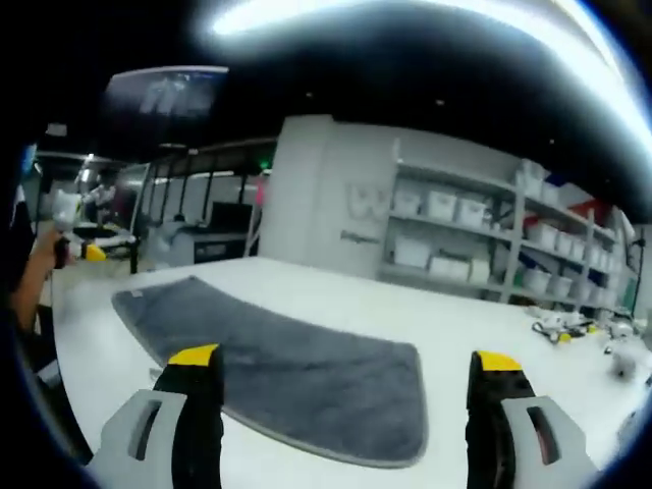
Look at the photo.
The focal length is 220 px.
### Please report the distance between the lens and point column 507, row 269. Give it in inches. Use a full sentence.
Measured from the camera, point column 507, row 269 is 70.3 in away.

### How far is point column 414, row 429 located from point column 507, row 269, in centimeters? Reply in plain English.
Straight-line distance, point column 414, row 429 to point column 507, row 269: 231.2 cm.

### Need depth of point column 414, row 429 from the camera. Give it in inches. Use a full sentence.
From the lens, point column 414, row 429 is about 7.9 in away.

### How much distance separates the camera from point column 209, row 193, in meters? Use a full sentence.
In this image, the depth of point column 209, row 193 is roughly 3.760 m.

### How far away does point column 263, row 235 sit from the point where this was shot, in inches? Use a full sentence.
The z-distance from the camera to point column 263, row 235 is 113.8 in.

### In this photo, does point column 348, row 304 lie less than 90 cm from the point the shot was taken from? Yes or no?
yes

